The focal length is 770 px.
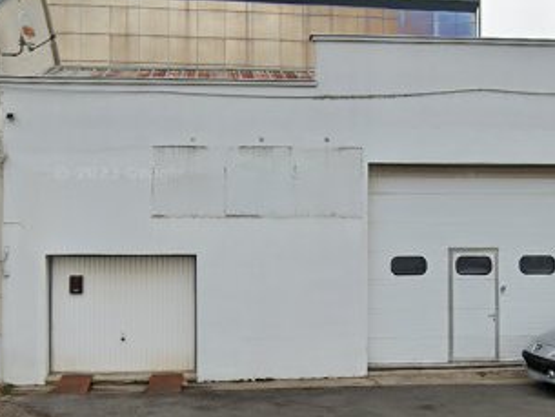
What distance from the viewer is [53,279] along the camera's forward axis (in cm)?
1171

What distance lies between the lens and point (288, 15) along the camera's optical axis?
27573 mm

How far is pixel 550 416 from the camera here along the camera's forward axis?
9393 mm

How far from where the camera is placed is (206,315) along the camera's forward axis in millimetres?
11686

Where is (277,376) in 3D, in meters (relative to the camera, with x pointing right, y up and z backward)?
(0.01, -2.57, -11.74)

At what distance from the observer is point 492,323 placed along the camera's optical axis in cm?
1254

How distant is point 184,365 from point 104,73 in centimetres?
503

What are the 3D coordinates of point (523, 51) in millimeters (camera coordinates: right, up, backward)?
(4017, 2552, -12509)

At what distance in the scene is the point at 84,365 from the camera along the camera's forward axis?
11683 mm

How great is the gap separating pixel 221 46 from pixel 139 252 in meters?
16.8

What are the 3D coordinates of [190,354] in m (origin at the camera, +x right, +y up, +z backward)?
(-1.35, -2.26, -11.89)

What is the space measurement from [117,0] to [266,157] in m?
16.8

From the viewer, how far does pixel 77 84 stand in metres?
11.6

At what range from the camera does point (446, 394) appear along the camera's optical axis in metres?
10.7

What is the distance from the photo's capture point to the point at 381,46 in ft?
40.0
